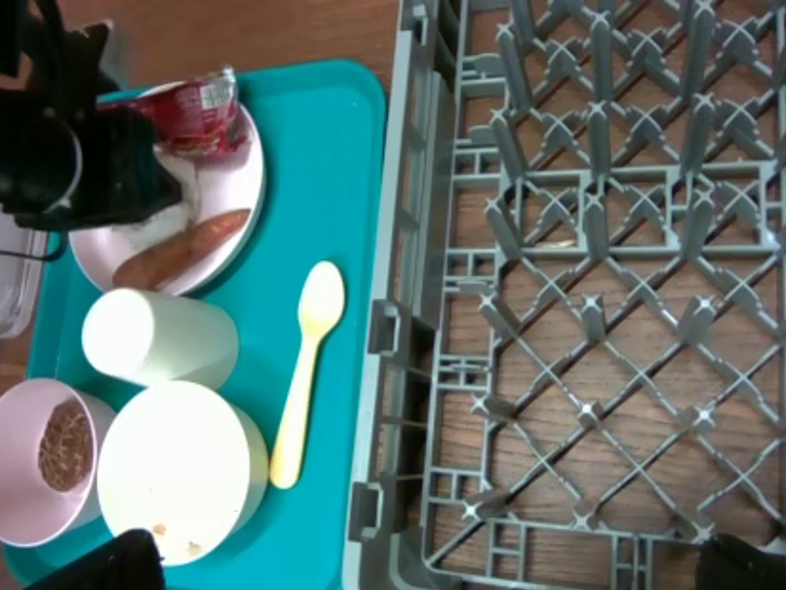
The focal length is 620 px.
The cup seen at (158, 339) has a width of 59 mm.
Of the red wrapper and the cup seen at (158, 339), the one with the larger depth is the red wrapper.
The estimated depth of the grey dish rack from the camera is 367 mm.
